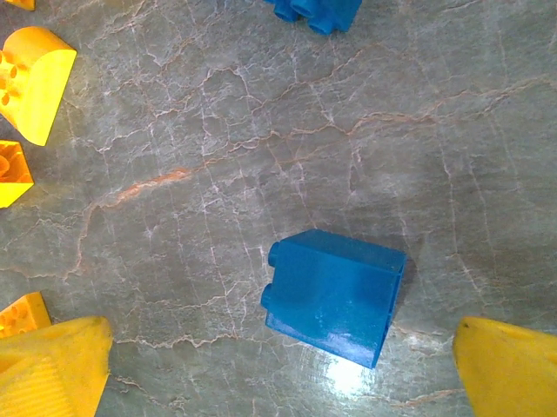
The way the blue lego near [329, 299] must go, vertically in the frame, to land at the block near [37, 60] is up.
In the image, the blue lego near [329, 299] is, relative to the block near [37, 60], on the right.
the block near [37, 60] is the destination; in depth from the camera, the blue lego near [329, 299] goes farther
